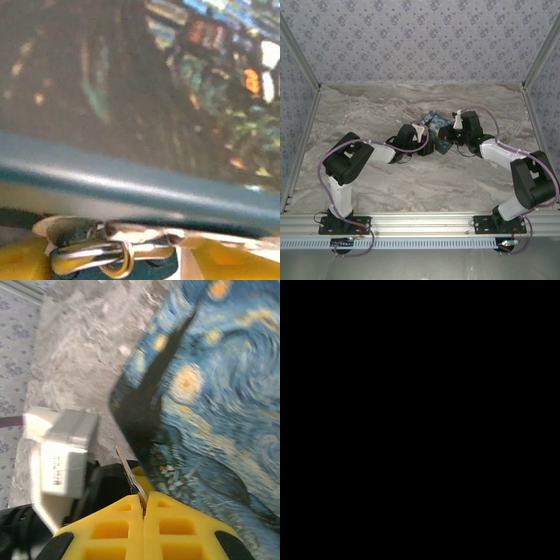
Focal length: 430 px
Relative to the camera, the point at (164, 10) sits at a depth of 55 millimetres.
Relative to the camera, the padlock @ (109, 255) sits at a depth of 75 millimetres.
Relative to the camera, the point at (119, 272) sits at a depth of 77 millimetres.
Relative to the camera, the point at (92, 211) sits at a depth of 54 millimetres.
Relative to the camera, the point at (185, 249) sits at a depth of 89 millimetres.
